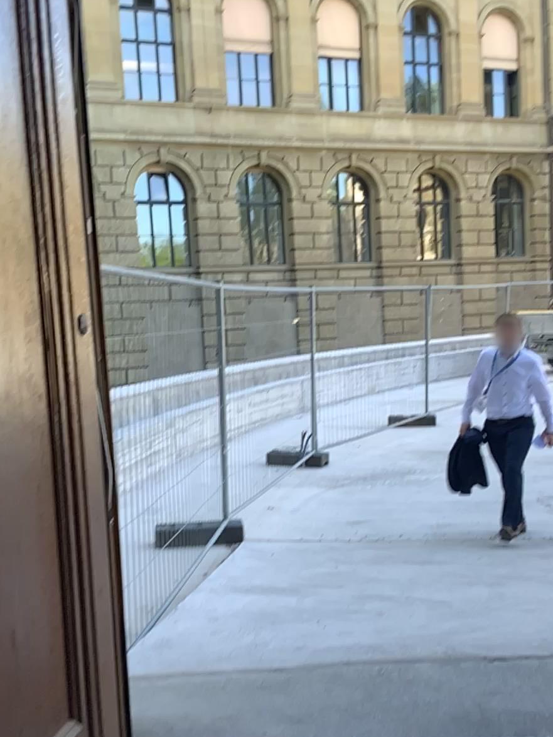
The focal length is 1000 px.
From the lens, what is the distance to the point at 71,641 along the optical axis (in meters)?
2.68

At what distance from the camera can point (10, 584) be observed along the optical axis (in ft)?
7.42

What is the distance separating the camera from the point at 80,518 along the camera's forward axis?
108 inches

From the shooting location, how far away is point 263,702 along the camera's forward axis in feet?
11.6

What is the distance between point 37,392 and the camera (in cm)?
249

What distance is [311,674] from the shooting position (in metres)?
3.81

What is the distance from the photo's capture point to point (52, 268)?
2.61 metres

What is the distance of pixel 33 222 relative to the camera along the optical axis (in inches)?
97.8

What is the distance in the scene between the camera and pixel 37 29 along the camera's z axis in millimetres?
2515
